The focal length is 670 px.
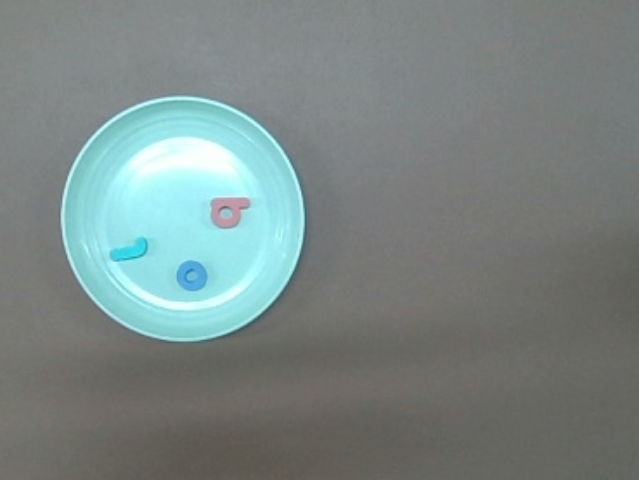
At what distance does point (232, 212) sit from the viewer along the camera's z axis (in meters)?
0.560

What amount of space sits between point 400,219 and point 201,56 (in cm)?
21.3

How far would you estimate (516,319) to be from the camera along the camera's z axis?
1.968 ft

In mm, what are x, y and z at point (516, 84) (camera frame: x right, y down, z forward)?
(159, -126, 586)

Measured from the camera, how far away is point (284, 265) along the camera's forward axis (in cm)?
55.2

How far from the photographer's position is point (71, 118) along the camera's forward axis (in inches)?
21.46

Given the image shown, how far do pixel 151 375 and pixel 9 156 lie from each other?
22.1cm

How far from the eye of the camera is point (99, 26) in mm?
543

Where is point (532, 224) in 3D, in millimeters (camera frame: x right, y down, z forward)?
(177, -12, 595)

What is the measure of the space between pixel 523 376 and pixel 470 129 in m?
0.219

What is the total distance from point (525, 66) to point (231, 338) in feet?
1.087

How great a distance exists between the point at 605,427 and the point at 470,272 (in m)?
0.187

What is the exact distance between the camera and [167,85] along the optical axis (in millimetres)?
553

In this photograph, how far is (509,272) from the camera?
1.956 feet

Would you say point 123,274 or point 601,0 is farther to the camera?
point 601,0

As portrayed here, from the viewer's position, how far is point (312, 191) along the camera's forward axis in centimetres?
57.2

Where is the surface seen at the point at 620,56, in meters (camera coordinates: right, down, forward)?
(0.242, -0.148, 0.594)

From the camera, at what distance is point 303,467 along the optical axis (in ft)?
1.926

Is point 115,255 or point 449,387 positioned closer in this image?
point 115,255

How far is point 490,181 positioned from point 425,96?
0.295 feet
